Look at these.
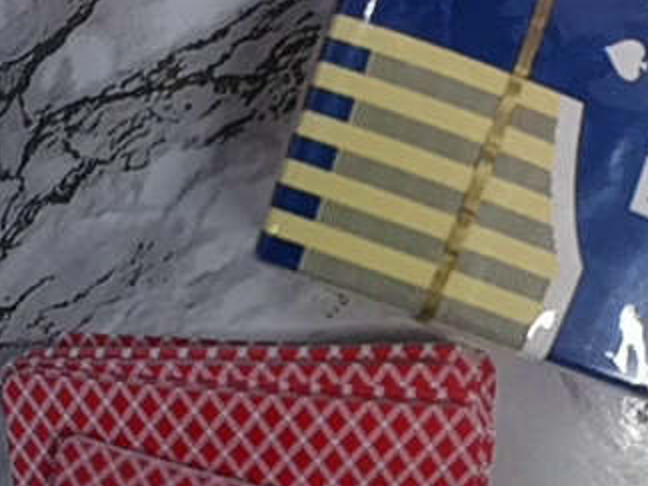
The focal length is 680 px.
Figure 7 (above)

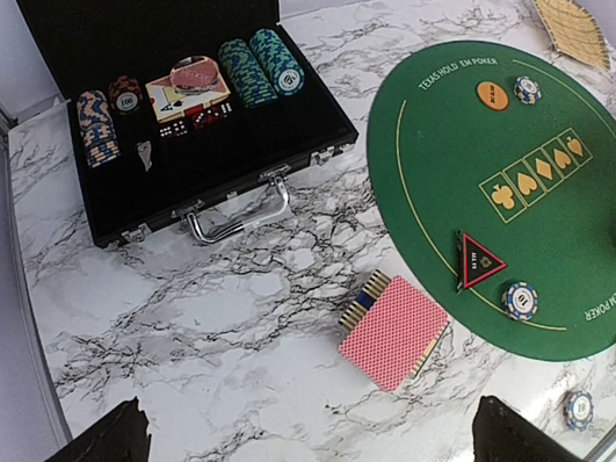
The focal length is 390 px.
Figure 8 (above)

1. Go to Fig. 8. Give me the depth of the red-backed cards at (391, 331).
I'd estimate 33.2 cm.
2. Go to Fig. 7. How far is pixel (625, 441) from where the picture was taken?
About 8.7 cm.
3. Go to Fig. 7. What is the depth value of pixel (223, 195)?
Estimated at 8.7 cm.
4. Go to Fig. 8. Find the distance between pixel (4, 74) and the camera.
Close to 37.6 cm.
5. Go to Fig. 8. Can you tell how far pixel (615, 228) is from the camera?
Roughly 42.8 cm.
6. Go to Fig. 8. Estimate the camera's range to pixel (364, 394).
Roughly 34.4 cm from the viewpoint.
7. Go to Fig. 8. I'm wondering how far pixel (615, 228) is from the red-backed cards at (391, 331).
They're about 37.7 cm apart.
